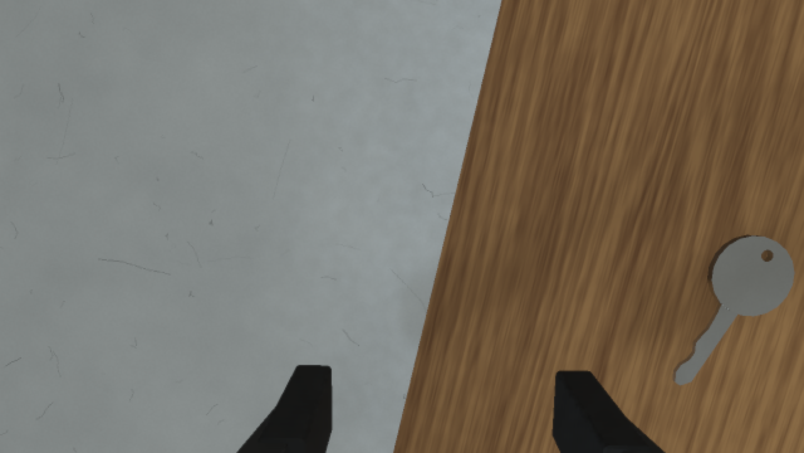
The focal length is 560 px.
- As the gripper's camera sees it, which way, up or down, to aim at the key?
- Nudge it up.
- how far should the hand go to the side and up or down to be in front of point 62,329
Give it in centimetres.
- Needs 13.1 cm to the left and 0.9 cm up to point at point 62,329.
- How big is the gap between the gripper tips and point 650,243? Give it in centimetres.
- Estimated at 9.0 cm.
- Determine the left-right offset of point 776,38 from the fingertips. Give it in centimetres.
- It's 10.9 cm to the right.
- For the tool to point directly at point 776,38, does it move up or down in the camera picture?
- Needs to go up.
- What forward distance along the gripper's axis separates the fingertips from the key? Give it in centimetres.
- 3.3 cm forward.
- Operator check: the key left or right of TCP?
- The key? right.
